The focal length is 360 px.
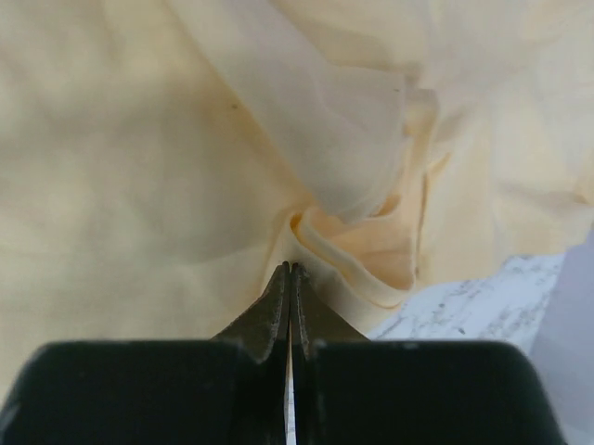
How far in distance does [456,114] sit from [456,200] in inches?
2.37

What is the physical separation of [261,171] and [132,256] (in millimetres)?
60

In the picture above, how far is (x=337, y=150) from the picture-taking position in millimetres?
122

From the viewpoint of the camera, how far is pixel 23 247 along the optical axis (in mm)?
112

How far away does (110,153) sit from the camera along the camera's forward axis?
119mm

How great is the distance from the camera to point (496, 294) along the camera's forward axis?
346 mm

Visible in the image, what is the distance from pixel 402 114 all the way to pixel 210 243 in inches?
3.67

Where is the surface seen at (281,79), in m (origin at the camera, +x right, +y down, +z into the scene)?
(-0.004, -0.045, 0.112)

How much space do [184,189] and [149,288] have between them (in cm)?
4.4

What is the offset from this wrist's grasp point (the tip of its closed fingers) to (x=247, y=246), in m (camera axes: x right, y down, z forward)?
(-0.019, -0.011, 0.011)

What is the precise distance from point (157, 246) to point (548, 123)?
28.3 cm

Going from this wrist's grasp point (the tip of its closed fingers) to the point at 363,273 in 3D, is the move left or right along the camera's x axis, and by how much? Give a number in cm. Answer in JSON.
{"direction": "right", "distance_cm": 3.2}

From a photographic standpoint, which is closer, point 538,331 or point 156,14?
point 156,14

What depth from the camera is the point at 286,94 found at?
0.113 metres

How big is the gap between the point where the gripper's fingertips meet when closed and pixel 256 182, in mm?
41

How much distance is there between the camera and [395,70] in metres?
0.160

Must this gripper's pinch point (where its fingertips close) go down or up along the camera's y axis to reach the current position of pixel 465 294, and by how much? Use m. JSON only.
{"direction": "down", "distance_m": 0.041}

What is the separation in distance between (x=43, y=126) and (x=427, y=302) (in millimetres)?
269

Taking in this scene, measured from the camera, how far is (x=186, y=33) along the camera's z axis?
0.116m

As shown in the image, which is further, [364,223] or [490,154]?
[490,154]

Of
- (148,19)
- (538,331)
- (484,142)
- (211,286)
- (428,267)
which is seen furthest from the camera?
(538,331)

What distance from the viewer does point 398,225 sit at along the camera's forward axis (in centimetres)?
19.3

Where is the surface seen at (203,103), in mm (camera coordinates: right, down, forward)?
(-32, -43, 128)

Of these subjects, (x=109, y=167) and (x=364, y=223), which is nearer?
(x=109, y=167)

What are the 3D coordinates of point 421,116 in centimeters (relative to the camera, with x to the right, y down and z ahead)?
(5.4, -4.6, 15.5)

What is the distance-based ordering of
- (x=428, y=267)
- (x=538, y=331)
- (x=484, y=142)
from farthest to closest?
(x=538, y=331)
(x=428, y=267)
(x=484, y=142)

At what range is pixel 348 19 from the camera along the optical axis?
142mm
